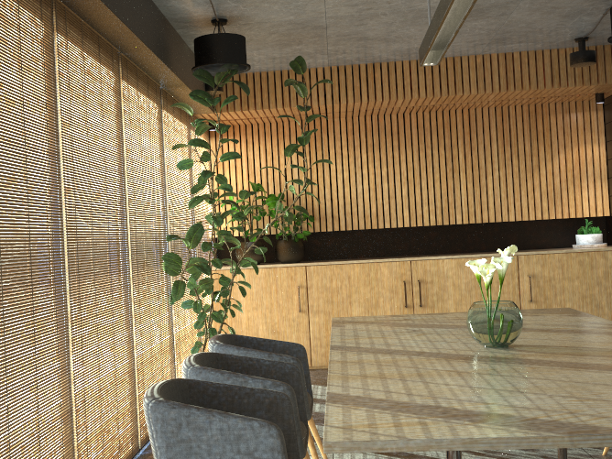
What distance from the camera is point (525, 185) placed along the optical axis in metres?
10.3

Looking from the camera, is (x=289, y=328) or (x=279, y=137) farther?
(x=279, y=137)

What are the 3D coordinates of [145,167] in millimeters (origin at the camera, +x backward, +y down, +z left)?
(-6764, -525, 1355)

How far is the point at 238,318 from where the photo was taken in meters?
9.77

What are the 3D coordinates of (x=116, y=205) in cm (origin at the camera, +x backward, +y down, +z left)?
(-581, -17, 137)

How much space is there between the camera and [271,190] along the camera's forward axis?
10.4 m

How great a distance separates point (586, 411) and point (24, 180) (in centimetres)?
282

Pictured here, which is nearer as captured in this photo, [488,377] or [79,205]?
[488,377]

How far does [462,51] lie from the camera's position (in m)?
8.95

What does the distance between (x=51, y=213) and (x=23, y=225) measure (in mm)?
411

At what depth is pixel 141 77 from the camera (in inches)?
268

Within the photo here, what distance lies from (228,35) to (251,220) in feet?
13.4

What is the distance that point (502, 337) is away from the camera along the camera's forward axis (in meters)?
4.40

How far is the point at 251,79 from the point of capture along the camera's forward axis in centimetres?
926

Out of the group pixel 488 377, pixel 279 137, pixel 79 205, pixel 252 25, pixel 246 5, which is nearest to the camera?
pixel 488 377

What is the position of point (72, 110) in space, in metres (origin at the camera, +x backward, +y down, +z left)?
(-4.91, -0.74, 1.44)

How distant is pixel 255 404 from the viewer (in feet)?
12.9

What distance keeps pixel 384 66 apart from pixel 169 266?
3558 millimetres

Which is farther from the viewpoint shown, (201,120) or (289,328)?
(289,328)

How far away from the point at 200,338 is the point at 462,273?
3.15 meters

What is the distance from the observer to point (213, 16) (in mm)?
6870

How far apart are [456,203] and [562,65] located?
210 centimetres

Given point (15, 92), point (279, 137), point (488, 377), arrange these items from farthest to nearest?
point (279, 137) > point (15, 92) > point (488, 377)
